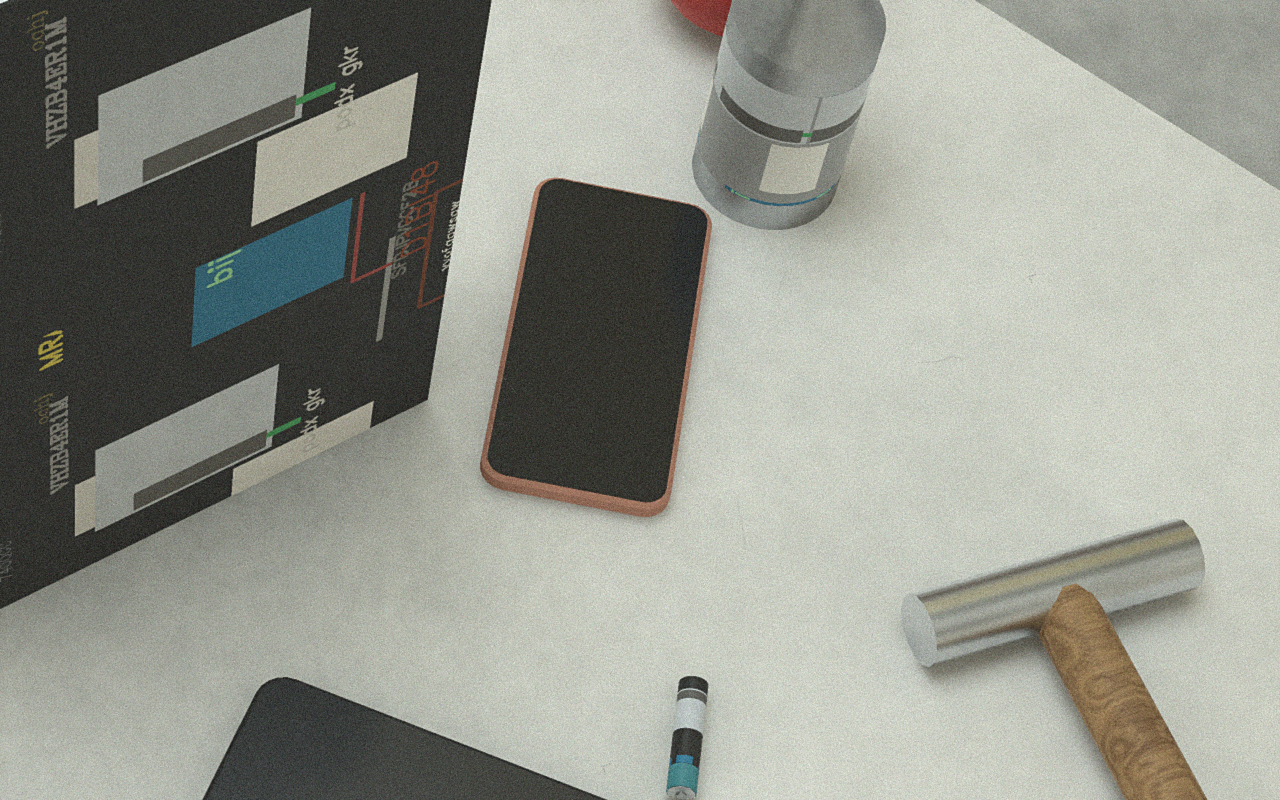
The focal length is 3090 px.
What is the distance between the camera and the battery seen at (687,738), in inches? -> 41.7 inches
What is the distance between the camera and the hammer seen at (1078,638), in inches? -> 42.9 inches
What is the distance between the camera and the spot at pixel (640,237), in inches? -> 46.7 inches
What is the distance between the camera and the phone seen at (598,348), in inches? -> 45.4 inches
What is the distance between the camera and the spot at pixel (534,225), in inches? -> 46.5 inches
